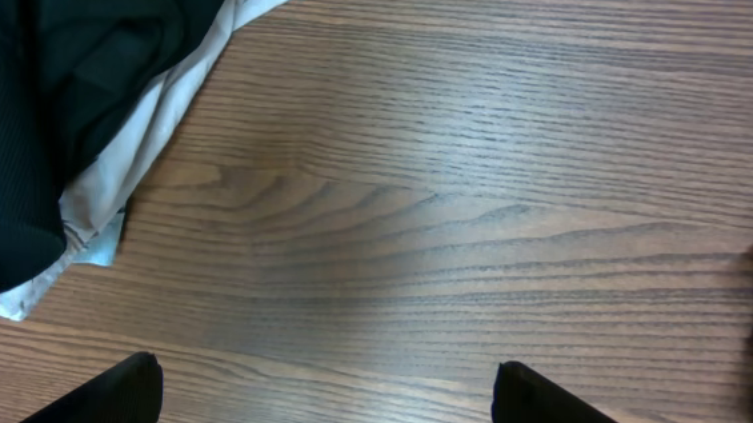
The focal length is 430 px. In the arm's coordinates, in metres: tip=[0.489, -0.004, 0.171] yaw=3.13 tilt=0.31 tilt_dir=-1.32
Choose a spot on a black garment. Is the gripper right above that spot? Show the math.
Black garment: pixel (33, 56)
Spot straight below the gripper: (353, 235)
Gap right in the image ≈ -0.111 m
Gap up in the image ≈ 0.083 m
Image right, in the arm's axes = (cos(yaw), sin(yaw)) = (cos(3.13), sin(3.13)) = (-1.000, 0.012)
Image up, in the arm's axes = (-sin(yaw), cos(yaw)) = (-0.012, -1.000)
Move = gap right × image right + gap up × image up = -0.111 × (-1.000, 0.012) + 0.083 × (-0.012, -1.000) = (0.110, -0.084) m
Target = tip + move = (0.489, -0.004) + (0.110, -0.084) = (0.599, -0.088) m
Distance to move = √(0.110² + (-0.084)²) = 0.138 m
Lined up (within 0.02 m)? 0.138 ≥ 0.02, so no
